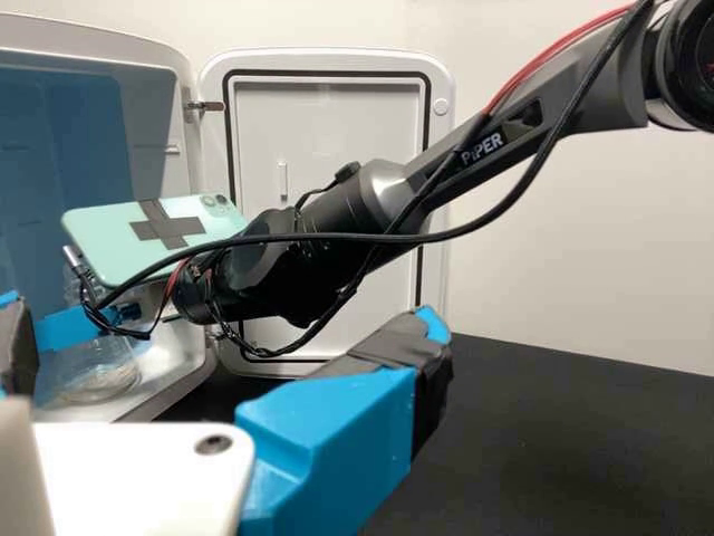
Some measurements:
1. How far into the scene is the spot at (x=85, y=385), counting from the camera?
Around 51.3 cm.
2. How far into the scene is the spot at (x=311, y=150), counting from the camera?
Around 52.6 cm.
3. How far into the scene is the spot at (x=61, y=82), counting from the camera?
Around 55.5 cm.
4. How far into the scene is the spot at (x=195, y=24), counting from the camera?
Around 75.2 cm.
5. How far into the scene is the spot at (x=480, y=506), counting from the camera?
Around 41.5 cm.
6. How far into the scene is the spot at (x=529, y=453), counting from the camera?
Around 47.9 cm.
